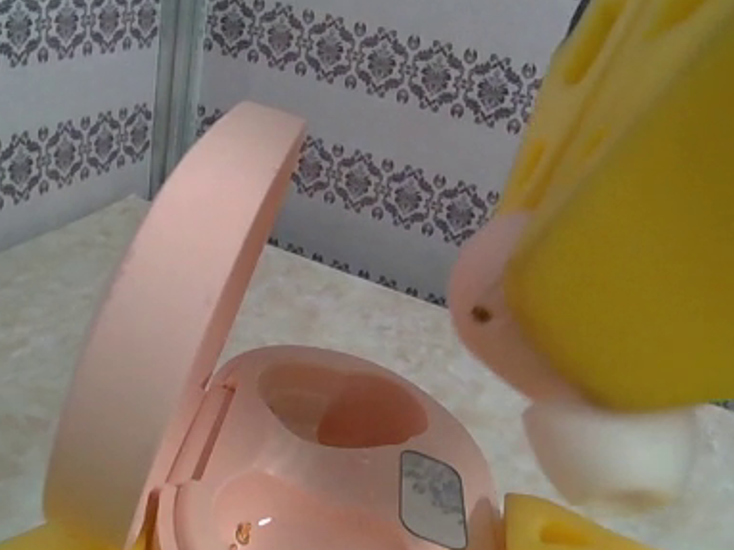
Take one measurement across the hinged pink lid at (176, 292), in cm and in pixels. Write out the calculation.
Real size: about 4.7 cm
Endpoints: (78, 522), (256, 106)
Apparent size = sqrt((256 - 78)^2 + (522 - 106)^2) = 452 px
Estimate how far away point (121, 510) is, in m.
0.069
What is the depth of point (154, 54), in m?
0.849
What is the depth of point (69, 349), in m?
0.590
